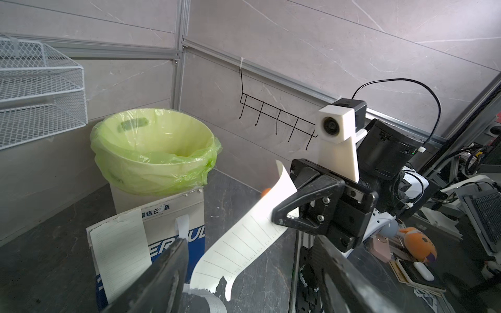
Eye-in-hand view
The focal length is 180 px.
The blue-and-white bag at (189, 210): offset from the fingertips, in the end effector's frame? Left 0.128 meters, down 0.189 meters, forward 0.216 meters
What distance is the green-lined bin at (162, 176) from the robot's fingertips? 0.332 meters
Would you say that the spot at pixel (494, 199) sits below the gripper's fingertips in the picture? No
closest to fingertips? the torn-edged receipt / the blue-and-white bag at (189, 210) The torn-edged receipt
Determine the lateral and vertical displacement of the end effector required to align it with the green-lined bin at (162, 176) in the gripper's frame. Left 0.185 meters, down 0.126 meters
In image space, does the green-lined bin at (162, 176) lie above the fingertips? Yes
